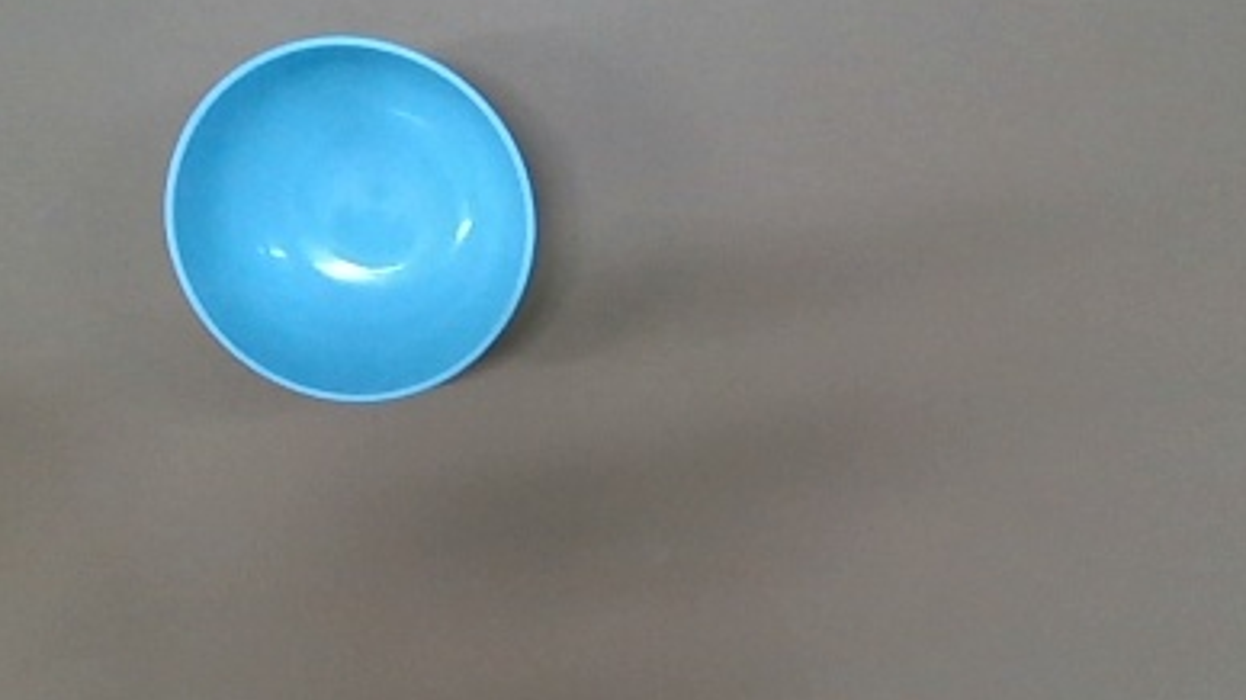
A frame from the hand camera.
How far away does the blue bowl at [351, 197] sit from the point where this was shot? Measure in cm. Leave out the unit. 48.9
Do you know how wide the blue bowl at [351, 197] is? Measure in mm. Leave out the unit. 134
